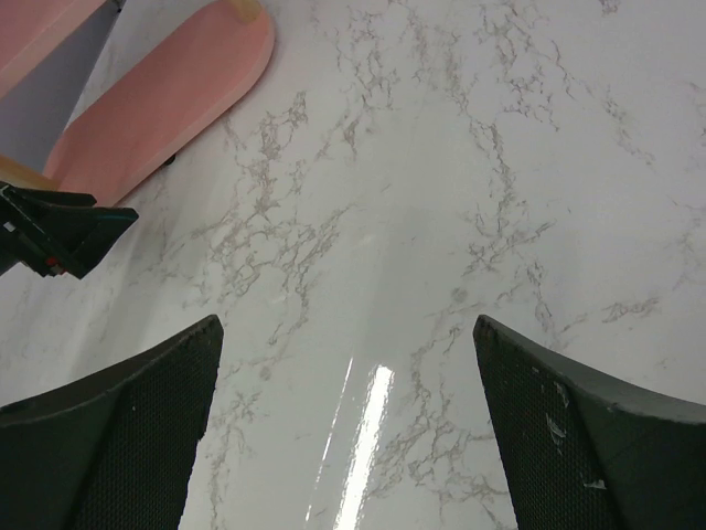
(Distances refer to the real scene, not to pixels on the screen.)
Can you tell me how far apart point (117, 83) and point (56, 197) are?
9.51 inches

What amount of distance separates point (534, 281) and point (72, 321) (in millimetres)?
535

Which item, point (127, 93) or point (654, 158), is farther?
point (127, 93)

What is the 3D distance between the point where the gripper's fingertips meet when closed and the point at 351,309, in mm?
247

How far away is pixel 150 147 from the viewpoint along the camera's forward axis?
534mm

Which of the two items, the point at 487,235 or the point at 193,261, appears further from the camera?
the point at 193,261

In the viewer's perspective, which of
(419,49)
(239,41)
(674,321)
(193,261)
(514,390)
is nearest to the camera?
(514,390)

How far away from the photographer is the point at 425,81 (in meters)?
0.44

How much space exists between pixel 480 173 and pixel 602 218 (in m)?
0.11

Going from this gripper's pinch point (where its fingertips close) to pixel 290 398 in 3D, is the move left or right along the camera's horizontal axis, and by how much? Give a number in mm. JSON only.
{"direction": "left", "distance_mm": 53}

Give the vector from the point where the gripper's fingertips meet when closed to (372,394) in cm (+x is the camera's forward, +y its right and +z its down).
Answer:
(21.5, 2.0, 8.8)

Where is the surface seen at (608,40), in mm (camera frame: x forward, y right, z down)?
(379, 229, -200)

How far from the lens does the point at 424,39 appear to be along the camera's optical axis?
18.08 inches

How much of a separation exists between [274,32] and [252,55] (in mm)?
46

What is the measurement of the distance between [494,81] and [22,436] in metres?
0.44

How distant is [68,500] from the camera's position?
0.229 ft

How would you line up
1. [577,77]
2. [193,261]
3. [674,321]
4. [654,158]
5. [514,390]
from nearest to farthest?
1. [514,390]
2. [674,321]
3. [654,158]
4. [577,77]
5. [193,261]

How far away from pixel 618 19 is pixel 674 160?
0.489 ft

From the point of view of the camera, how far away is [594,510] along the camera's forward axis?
7.7cm

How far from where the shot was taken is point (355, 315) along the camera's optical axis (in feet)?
1.29

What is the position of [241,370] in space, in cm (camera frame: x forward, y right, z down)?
(42.0, -10.7, 10.2)

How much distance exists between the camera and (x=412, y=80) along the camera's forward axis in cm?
44.8

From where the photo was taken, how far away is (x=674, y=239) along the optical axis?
1.029ft

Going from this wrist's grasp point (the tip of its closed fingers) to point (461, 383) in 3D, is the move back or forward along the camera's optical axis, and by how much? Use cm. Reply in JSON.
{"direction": "forward", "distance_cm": 19.1}

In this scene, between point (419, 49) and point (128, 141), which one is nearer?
point (419, 49)

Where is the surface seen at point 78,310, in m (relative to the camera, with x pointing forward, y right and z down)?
(0.537, -0.342, 0.057)

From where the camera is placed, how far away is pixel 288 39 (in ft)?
1.78
